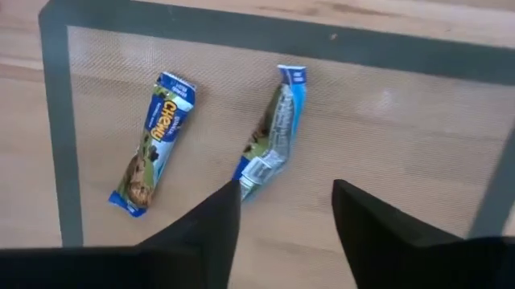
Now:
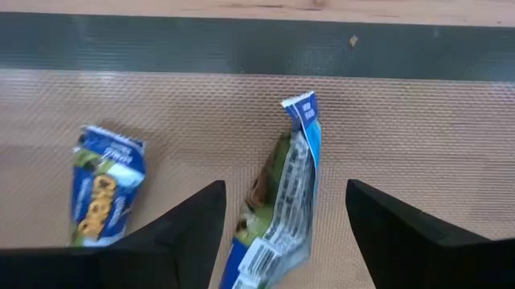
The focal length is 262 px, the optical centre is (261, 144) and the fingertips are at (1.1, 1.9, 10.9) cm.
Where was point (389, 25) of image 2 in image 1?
[357, 28]
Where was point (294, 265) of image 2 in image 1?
[278, 173]
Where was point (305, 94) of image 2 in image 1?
[298, 66]
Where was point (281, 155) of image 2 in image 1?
[275, 98]
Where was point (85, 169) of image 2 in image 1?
[159, 97]
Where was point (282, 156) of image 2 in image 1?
[276, 99]
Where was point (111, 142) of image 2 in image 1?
[176, 83]
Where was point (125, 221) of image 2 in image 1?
[176, 134]
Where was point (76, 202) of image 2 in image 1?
[151, 116]
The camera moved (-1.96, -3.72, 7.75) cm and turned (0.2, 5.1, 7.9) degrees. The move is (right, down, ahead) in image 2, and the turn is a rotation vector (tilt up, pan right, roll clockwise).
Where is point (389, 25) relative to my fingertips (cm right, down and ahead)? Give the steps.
In image 1: (357, 28)
Lens distortion: small
Corrected for the turn = (357, 28) rotated by (-0.2, -5.1, -7.9) degrees = (315, 22)
Parallax in x = 315 − 389 = -74 px
Pixels from centre = 315 − 261 = 54 px
Depth = (focal length × move right − pixels from centre × move ahead) / parallax = (262 × (-1.96) − 54 × 7.75) / (-74) = (-513.52 − 418.5) / (-74) = -932.02 / (-74) = 12.6 cm
Right of the camera = (x − centre x) × depth / focal length = (389 − 261) × 12.6 / 262 = 6.2 cm
Down from the camera = (y − centre y) × depth / focal length = (25 − 144) × 12.6 / 262 = -5.7 cm
Offset = (right, down, depth) − fingertips = (6.2, -5.7, 12.6) − (1.1, 1.9, 10.9) = (5.1, -7.6, 1.7) cm
Between the fingers? no
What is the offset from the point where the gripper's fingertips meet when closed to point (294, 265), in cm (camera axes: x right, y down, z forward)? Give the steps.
In image 1: (278, 173)
Lens distortion: small
Corrected for the turn = (278, 173) rotated by (-0.2, -5.1, -7.9) degrees = (259, 173)
Parallax in y = 173 − 265 = -92 px
Pixels from centre = 173 − 144 = 29 px
Depth = (focal length × move down − pixels from centre × move ahead) / parallax = (262 × (-3.72) − 29 × 7.75) / (-92) = (-974.64 − 224.75) / (-92) = -1199.39 / (-92) = 13.0 cm
Right of the camera = (x − centre x) × depth / focal length = (294 − 261) × 13.0 / 262 = 1.6 cm
Down from the camera = (y − centre y) × depth / focal length = (265 − 144) × 13.0 / 262 = 6.0 cm
Offset = (right, down, depth) − fingertips = (1.6, 6.0, 13.0) − (1.1, 1.9, 10.9) = (0.5, 4.1, 2.1) cm
Between the fingers? no
